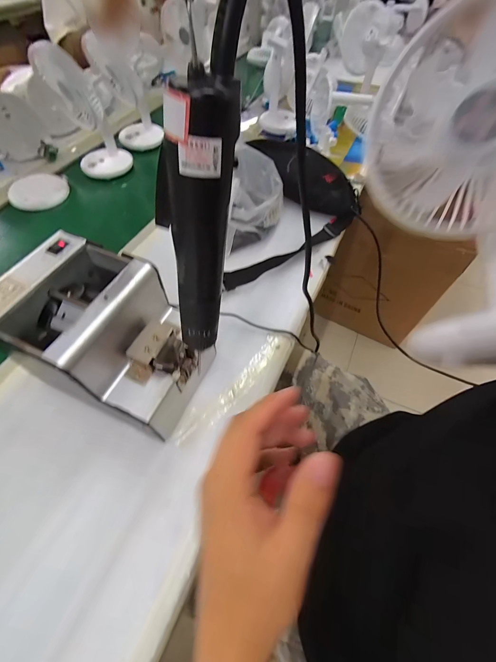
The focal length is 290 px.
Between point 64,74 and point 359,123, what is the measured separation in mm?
629

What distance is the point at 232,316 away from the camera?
0.403 metres

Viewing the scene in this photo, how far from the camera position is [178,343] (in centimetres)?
29.2

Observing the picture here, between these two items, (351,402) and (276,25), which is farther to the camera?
(276,25)

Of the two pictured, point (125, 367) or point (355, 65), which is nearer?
point (125, 367)

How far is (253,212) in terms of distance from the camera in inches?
17.82

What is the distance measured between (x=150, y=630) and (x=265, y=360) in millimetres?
278

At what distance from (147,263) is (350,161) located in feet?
1.969

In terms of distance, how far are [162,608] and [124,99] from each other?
3.021ft

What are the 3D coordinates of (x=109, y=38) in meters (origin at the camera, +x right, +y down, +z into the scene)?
(-0.545, -1.150, 1.130)

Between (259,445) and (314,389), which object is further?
(314,389)

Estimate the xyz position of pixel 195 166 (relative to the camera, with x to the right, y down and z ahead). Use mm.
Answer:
(-27, -84, 146)

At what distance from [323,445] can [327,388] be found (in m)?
0.100

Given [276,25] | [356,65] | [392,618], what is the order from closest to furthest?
[392,618], [356,65], [276,25]

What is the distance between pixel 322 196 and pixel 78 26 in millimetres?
1329

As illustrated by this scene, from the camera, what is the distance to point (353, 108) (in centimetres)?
67.4

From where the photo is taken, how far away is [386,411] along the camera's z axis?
50.6 cm

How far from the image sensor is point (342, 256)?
3.455ft

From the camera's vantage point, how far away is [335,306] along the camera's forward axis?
1263mm

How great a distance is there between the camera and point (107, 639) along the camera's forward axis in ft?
0.806

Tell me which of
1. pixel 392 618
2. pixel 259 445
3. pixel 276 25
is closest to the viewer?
pixel 259 445

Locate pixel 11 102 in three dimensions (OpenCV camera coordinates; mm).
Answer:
(-489, -473, 594)

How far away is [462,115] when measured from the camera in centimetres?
17.7
